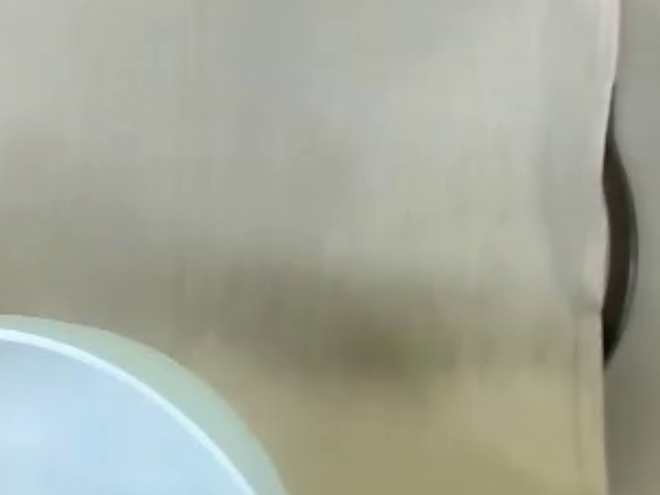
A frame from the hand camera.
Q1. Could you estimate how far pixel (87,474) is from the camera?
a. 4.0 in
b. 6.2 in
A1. b. 6.2 in

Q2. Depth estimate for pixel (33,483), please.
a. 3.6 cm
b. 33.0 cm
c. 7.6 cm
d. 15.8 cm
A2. d. 15.8 cm

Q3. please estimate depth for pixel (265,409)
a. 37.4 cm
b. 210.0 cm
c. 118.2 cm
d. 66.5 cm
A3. a. 37.4 cm

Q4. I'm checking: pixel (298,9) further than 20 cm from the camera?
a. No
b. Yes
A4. b. Yes

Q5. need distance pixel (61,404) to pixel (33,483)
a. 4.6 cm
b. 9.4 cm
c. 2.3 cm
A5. c. 2.3 cm

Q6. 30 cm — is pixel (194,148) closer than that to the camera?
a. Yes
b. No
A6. b. No

